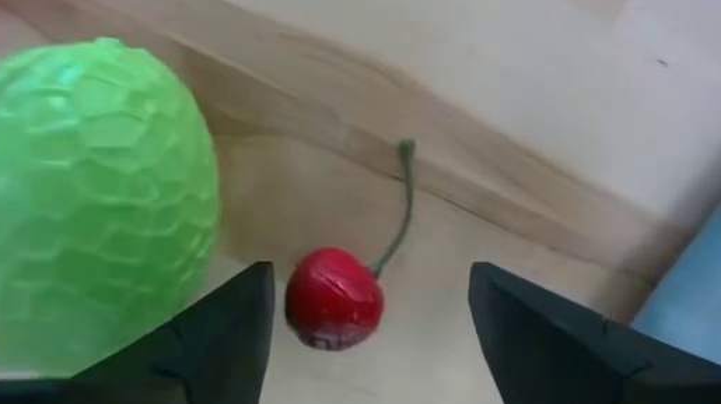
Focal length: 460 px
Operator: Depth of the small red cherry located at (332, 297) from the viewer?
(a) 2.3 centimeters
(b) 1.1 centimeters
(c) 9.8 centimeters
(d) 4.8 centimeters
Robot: (c)
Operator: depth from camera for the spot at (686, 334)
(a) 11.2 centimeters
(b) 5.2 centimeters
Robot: (a)
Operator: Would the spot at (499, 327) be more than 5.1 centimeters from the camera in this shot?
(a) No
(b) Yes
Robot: (b)
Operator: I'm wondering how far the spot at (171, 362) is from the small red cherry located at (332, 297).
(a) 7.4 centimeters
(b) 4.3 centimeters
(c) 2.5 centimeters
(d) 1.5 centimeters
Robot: (b)
